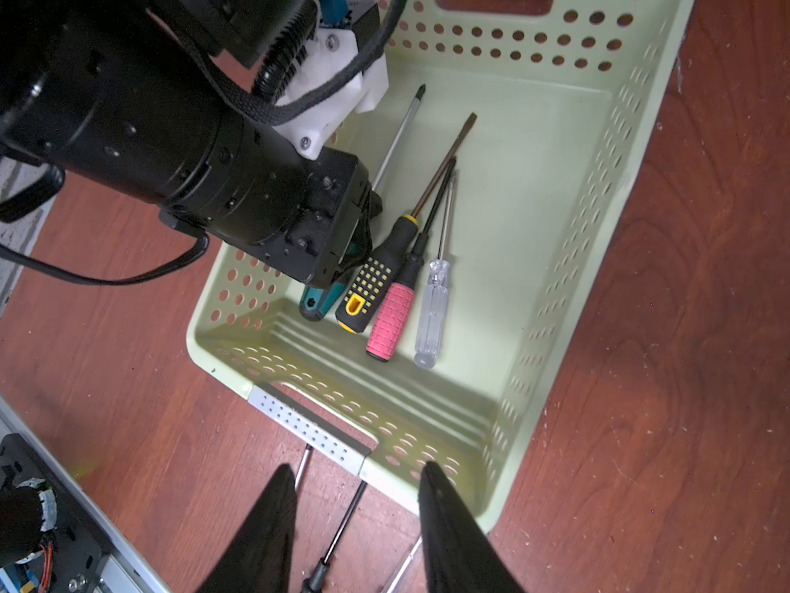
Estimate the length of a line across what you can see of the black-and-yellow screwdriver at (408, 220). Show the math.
Actual span ~ 19.0 cm
Opposite edges: (345, 328), (473, 112)
Span in pixels = sqrt((473 - 345)**2 + (328 - 112)**2) = 251 px
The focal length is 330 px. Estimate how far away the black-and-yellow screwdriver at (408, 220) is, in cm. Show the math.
Depth = focal length * actual span / span in pixels = 330 * 19.0 / 251 = 25.0 cm
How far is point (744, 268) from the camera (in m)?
0.200
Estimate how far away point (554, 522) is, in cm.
21.0
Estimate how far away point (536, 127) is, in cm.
25.2
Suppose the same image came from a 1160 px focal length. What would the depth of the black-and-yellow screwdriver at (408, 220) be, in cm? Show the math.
Depth = focal length * actual span / span in pixels = 1160 * 19.0 / 251 = 87.8 cm
